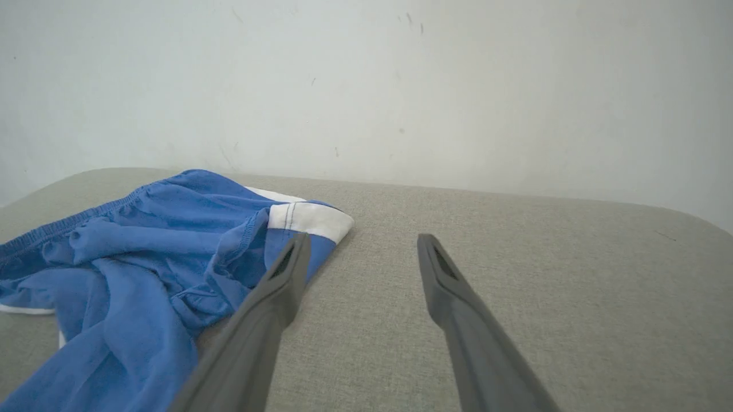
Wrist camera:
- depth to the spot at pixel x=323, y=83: 48.2 cm
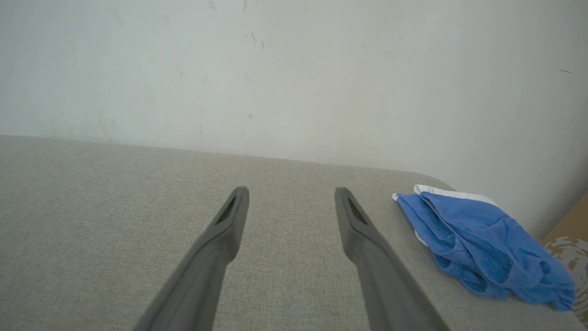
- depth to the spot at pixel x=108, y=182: 31.1 cm
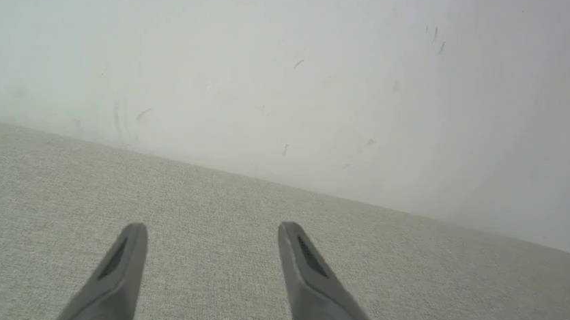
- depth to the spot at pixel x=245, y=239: 28.1 cm
